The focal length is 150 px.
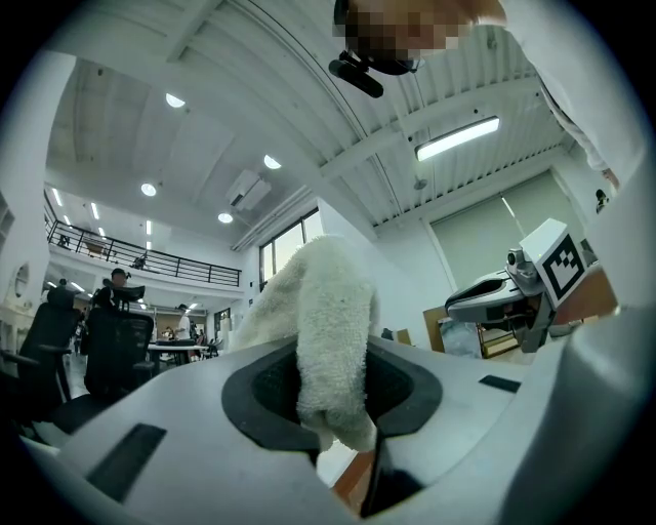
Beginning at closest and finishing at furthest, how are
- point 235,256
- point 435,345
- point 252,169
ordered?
1. point 435,345
2. point 252,169
3. point 235,256

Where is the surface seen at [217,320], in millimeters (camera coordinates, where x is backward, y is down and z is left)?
(-6926, 3210, 5822)

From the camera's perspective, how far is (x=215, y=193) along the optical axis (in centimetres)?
496.2

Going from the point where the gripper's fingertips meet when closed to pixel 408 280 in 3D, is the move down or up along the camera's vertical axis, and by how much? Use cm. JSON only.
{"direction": "down", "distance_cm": 36.4}

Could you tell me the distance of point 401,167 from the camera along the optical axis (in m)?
2.038

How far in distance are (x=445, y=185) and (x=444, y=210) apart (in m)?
0.554

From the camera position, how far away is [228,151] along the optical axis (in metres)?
3.744

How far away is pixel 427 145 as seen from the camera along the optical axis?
1.303m

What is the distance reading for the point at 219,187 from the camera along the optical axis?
480.9cm

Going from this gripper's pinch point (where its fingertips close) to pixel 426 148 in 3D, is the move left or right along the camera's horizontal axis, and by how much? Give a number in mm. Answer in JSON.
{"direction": "right", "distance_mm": 1102}

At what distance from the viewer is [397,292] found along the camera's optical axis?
3026 millimetres

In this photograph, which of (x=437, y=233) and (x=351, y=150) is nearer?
(x=351, y=150)

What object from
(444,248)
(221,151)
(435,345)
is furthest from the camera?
(221,151)

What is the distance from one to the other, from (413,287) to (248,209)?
653.4 centimetres

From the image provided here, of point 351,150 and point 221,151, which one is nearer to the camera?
point 351,150

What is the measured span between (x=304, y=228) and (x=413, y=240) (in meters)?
3.690

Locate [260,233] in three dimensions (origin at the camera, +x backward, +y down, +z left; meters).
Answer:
(-6.485, -1.188, 2.943)

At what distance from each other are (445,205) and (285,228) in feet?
18.039

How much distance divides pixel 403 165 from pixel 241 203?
562.2 cm

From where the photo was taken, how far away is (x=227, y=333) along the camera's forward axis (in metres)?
5.978

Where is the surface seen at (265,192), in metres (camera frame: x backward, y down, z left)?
(-5.225, -2.504, 2.264)

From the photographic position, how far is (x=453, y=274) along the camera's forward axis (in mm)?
2593

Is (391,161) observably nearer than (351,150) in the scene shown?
No

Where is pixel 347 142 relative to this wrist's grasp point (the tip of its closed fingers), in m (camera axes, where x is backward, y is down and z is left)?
(-1.486, -1.479, -0.238)

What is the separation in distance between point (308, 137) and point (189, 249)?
6.761 m

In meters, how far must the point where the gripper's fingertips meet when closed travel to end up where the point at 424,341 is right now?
3.393

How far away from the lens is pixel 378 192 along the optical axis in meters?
2.508
